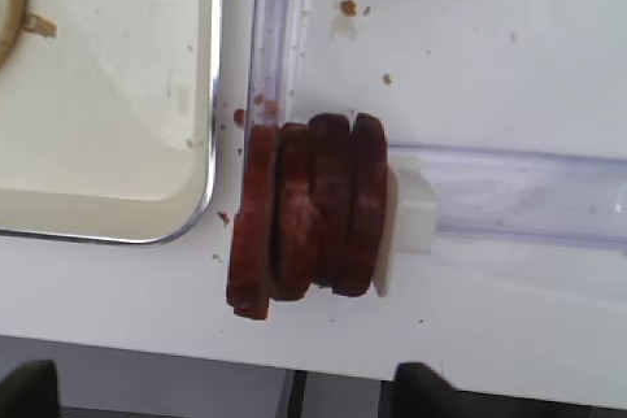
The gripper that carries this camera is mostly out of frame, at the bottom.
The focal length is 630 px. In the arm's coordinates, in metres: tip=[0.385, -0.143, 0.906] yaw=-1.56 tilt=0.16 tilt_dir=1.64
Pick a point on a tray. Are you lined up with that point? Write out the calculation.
Tray: pixel (95, 151)
Going straight down, the gripper lands at: (263, 261)
Offset right in the picture ≈ -0.074 m
Offset up in the picture ≈ 0.012 m
Picture right, in the arm's axes = (cos(yaw), sin(yaw)) = (cos(-1.56), sin(-1.56)) = (0.011, -1.000)
Picture up, in the arm's axes = (-sin(yaw), cos(yaw)) = (1.000, 0.011)
Move = offset right × picture right + offset up × picture up = -0.074 × (0.011, -1.000) + 0.012 × (1.000, 0.011) = (0.011, 0.074) m
Goal = tip + move = (0.385, -0.143) + (0.011, 0.074) = (0.396, -0.069) m
Length of the move = √(0.011² + 0.074²) = 0.075 m
Lined up (within 0.02 m)? 0.075 ≥ 0.02, so no
